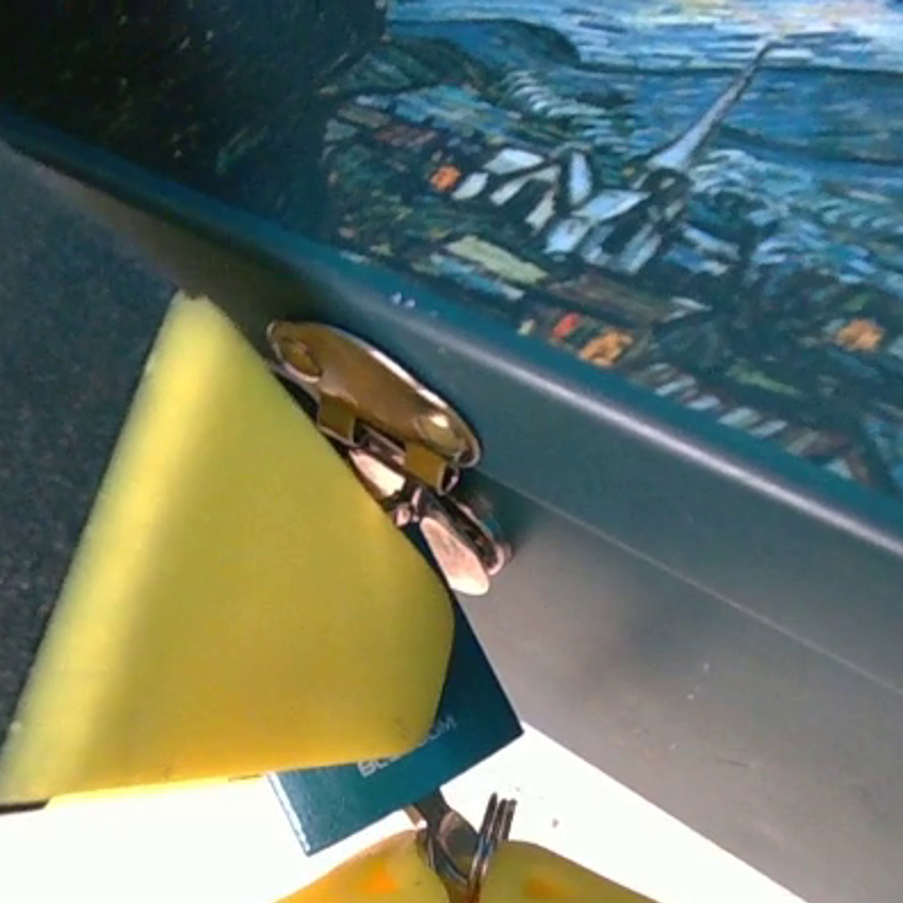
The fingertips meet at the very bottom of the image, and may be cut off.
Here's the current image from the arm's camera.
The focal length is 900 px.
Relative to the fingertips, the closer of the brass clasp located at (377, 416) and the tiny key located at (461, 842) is the tiny key.
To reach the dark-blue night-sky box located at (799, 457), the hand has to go right.
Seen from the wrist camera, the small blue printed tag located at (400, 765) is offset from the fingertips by 7mm to the left.
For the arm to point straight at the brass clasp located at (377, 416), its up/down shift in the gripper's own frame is 47mm up.
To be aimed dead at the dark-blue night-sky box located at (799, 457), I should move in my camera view up.
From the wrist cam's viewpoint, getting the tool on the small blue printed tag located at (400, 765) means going up.
